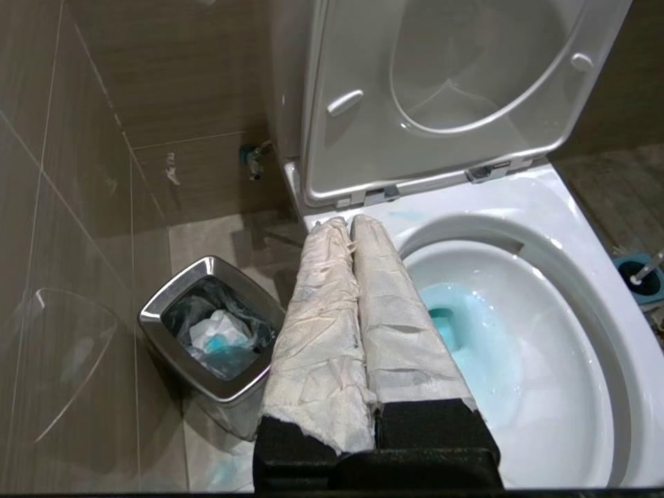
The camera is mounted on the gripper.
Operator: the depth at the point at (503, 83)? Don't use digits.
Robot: fifty-seven centimetres
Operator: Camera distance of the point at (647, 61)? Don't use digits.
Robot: one hundred seven centimetres
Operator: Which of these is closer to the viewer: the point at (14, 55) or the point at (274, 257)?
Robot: the point at (14, 55)
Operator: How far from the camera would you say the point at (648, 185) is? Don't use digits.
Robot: one hundred twenty-eight centimetres
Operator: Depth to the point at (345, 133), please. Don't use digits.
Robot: fifty-five centimetres
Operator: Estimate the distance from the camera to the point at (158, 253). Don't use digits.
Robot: ninety-eight centimetres
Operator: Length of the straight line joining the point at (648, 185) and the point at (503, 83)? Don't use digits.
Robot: ninety-seven centimetres
